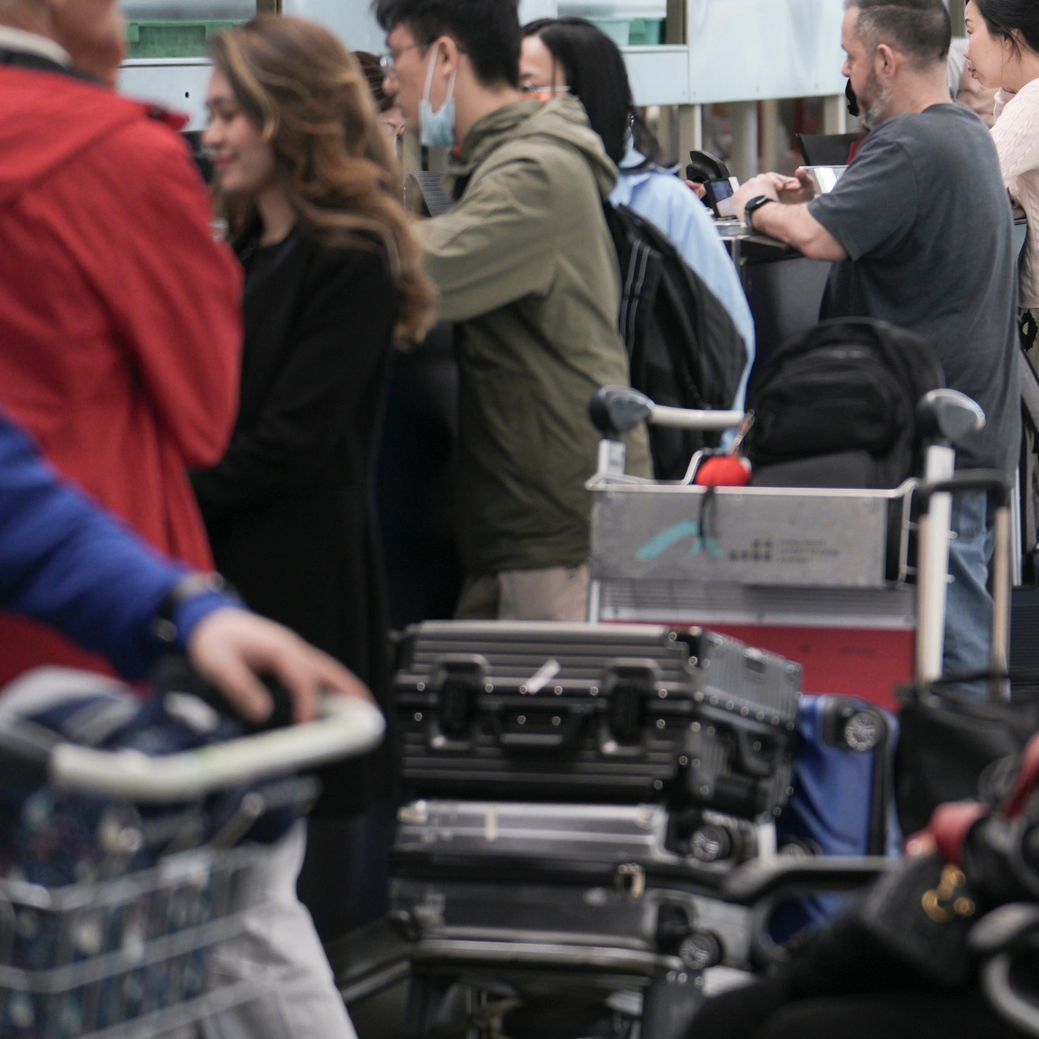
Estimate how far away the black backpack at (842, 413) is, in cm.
749.6
